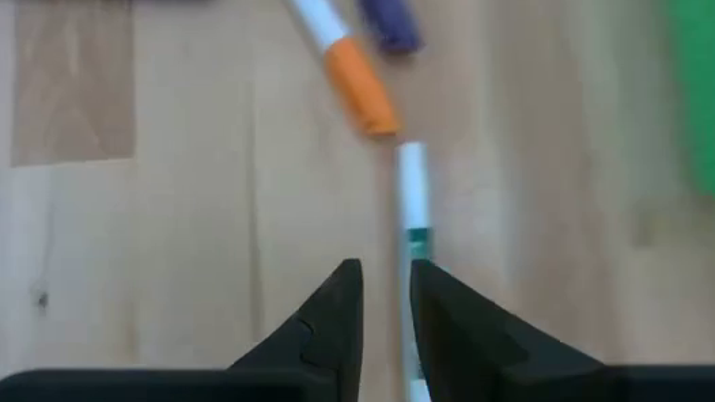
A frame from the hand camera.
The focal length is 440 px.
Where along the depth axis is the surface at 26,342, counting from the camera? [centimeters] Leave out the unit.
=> 15.0
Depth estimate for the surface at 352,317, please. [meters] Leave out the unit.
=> 0.076
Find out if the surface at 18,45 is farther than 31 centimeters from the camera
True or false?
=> false
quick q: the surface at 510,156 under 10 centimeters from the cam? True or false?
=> false
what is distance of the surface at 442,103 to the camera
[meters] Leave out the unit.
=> 0.165
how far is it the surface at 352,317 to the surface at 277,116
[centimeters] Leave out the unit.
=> 10.5
